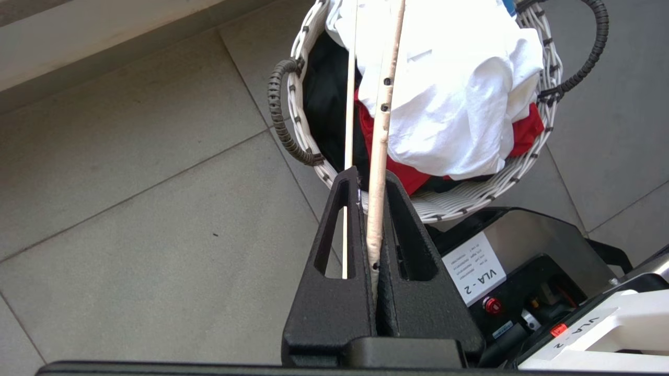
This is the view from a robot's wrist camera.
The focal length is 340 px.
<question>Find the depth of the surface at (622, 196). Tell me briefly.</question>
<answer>From where the picture was taken, the surface at (622, 196) is about 89.6 centimetres away.</answer>
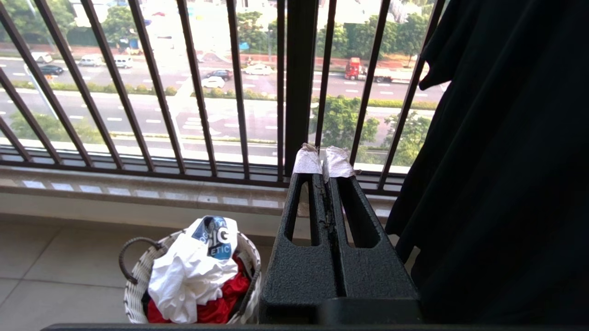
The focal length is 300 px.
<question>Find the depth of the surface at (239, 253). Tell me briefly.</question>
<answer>From where the picture was taken, the surface at (239, 253) is about 86.7 centimetres away.</answer>
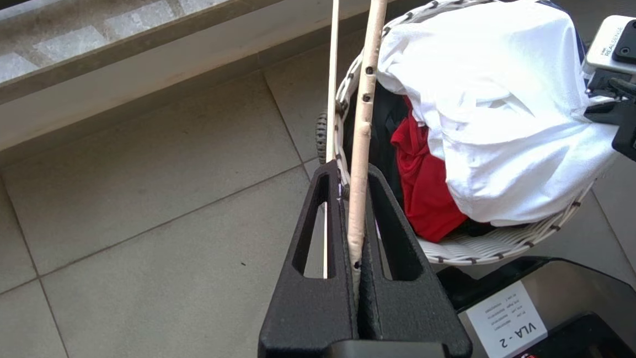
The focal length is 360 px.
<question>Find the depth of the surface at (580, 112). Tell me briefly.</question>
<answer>From where the picture was taken, the surface at (580, 112) is about 36.8 centimetres away.</answer>
